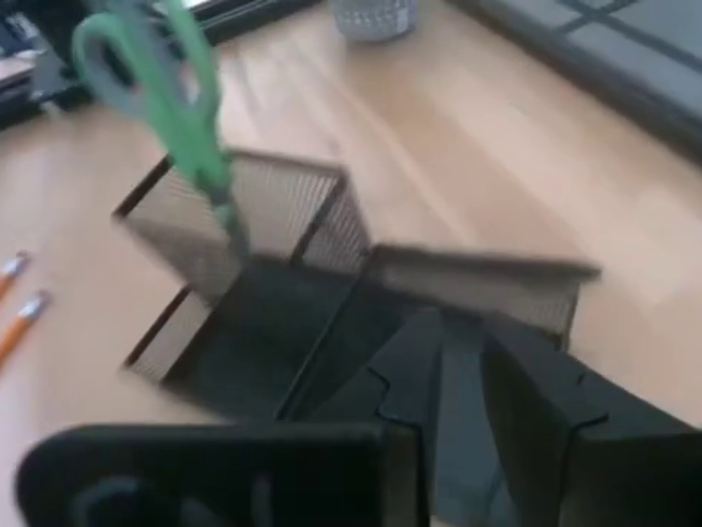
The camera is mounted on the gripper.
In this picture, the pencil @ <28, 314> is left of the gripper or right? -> left
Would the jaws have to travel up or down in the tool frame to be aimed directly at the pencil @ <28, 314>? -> down
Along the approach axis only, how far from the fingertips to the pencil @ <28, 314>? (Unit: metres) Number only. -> 0.205
